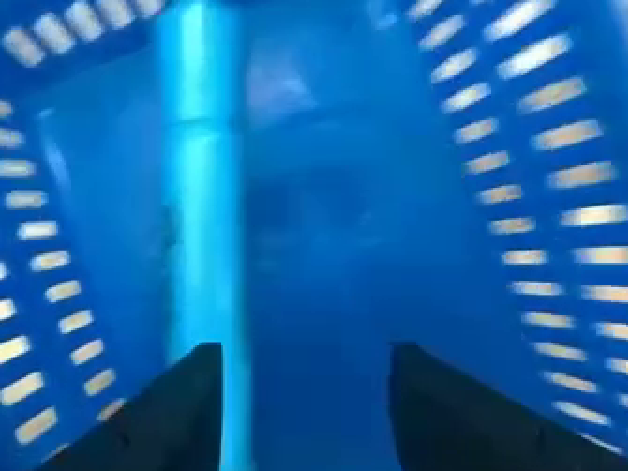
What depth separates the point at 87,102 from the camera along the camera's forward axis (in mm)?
140

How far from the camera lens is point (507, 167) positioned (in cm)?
13.6

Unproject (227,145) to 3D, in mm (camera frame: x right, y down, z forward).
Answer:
(-19, -19, 131)

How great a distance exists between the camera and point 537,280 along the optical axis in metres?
0.140

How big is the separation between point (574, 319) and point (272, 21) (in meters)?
0.094

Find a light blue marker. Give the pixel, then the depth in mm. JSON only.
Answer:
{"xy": [197, 188], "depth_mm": 129}

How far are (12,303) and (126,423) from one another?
58 millimetres

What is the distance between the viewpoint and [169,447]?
0.214 ft

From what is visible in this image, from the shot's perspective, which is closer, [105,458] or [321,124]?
[105,458]

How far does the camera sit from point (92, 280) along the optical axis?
14.1 cm

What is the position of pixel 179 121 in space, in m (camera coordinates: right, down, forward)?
(-0.029, -0.024, 0.128)

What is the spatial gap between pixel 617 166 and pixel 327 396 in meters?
0.079

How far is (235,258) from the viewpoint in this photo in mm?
132

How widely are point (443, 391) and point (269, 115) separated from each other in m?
0.081

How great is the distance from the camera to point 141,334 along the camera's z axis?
0.142m

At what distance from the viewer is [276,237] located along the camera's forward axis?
0.471 ft

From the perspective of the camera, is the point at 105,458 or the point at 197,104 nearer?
the point at 105,458

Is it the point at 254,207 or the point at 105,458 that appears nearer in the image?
the point at 105,458
